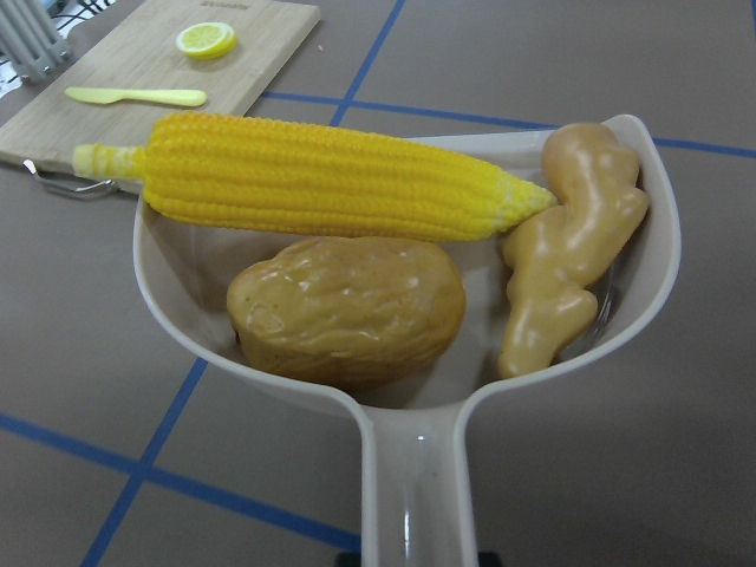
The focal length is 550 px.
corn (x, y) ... (319, 177)
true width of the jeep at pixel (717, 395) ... Not in view.
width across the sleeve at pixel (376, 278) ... Not visible.
